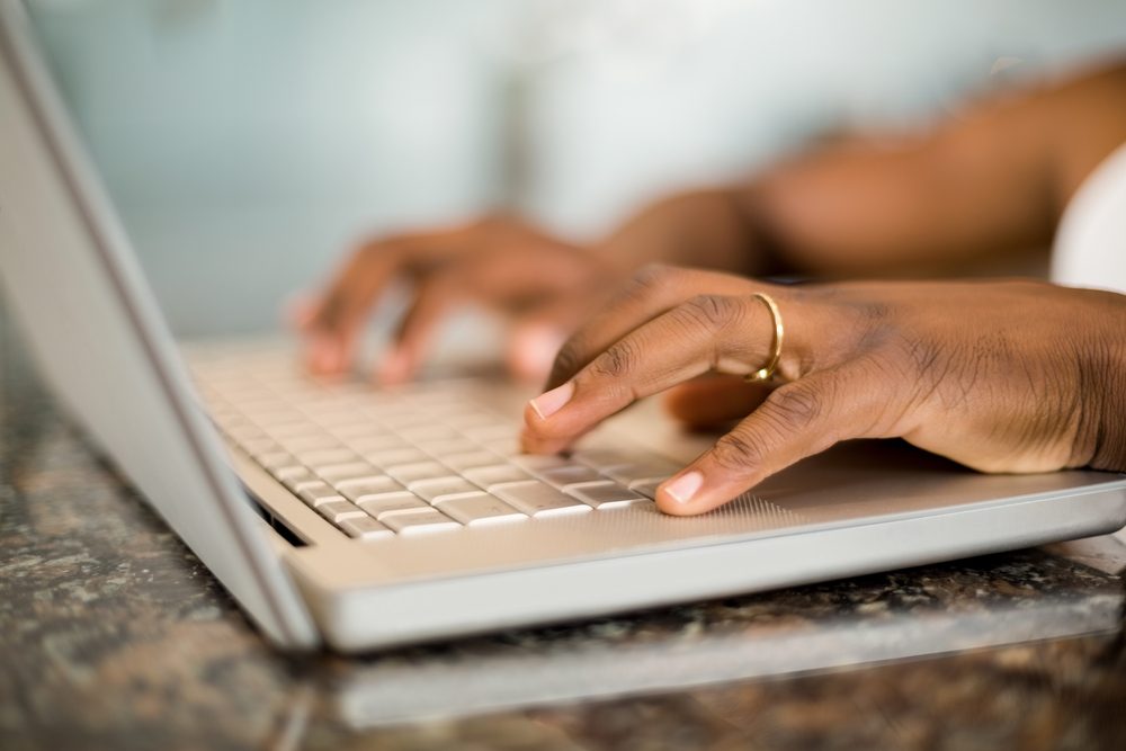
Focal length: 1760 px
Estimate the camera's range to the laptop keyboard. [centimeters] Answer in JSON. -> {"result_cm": 41.1}
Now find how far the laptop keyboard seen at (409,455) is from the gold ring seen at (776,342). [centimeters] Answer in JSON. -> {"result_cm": 9.2}
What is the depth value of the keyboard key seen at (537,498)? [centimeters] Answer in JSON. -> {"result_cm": 35.9}
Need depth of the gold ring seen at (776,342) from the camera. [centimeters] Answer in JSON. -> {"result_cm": 37.7}
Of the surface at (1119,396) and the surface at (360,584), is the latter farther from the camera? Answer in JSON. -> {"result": false}
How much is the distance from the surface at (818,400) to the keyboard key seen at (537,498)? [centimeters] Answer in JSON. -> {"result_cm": 6.1}
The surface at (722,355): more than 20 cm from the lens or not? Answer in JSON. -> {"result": true}
